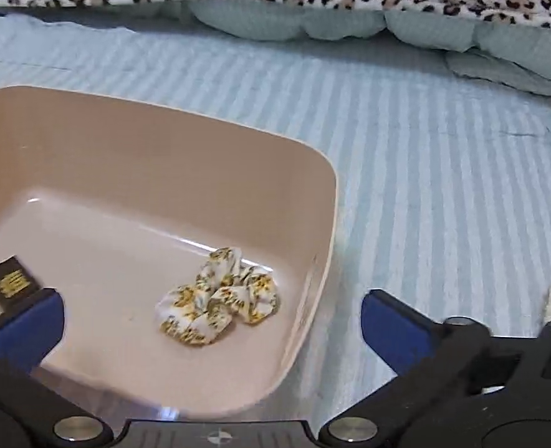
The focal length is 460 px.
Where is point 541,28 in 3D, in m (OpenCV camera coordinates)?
(0.367, -0.249, 0.513)

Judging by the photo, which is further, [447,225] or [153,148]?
[447,225]

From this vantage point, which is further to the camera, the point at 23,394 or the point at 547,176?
the point at 547,176

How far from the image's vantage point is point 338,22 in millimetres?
630

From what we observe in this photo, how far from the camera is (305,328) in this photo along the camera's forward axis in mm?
202

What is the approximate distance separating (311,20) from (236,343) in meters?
0.49

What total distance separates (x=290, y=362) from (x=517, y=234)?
0.33 m

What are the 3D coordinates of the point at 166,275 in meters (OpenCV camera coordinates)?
(-0.083, 0.040, 0.351)

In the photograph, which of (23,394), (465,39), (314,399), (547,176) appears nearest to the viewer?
(23,394)

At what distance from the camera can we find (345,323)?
0.33 meters

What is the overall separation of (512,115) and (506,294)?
30.8 cm

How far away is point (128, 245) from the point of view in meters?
0.37

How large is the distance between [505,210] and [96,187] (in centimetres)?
39.3

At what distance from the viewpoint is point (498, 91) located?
61.8 centimetres

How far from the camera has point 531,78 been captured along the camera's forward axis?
617 millimetres

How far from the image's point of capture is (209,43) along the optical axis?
2.054 feet

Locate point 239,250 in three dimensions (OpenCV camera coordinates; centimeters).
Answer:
(-2.7, 2.0, 35.1)

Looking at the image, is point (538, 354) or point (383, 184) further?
point (383, 184)

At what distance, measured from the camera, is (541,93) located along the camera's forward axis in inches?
24.62

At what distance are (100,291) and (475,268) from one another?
309mm

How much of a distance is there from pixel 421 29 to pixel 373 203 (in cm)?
34.6

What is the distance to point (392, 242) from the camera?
15.51 inches

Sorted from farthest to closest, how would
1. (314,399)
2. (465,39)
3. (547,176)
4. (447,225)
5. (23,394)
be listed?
(465,39) → (547,176) → (447,225) → (314,399) → (23,394)
